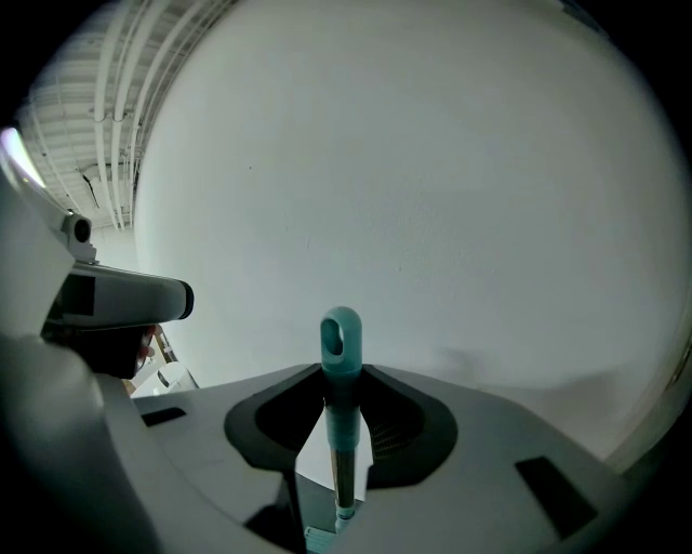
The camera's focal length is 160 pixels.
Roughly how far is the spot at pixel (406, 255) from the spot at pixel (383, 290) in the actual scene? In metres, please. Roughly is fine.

That's roughly 0.03 metres.

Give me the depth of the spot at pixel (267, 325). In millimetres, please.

The spot at pixel (267, 325) sits about 191 millimetres away.

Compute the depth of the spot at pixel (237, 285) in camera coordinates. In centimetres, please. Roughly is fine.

Looks like 20 centimetres.

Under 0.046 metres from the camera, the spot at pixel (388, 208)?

no

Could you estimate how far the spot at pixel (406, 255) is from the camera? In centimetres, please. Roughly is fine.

Its depth is about 12 centimetres.

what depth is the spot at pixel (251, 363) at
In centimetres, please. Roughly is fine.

About 23 centimetres from the camera.

